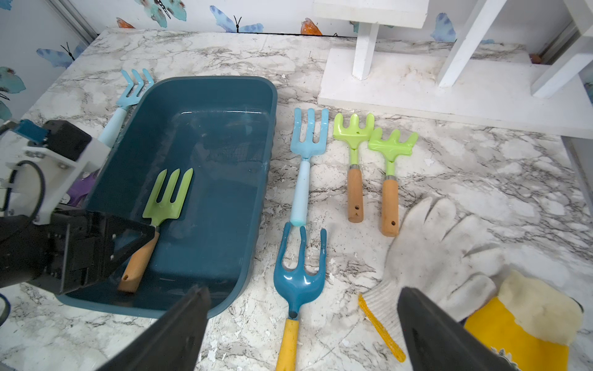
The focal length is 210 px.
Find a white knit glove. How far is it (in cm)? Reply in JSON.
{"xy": [433, 263], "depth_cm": 27.8}
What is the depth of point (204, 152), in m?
0.389
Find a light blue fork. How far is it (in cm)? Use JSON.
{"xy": [305, 148], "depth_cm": 37.2}
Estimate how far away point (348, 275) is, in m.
0.288
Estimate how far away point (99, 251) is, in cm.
21.1
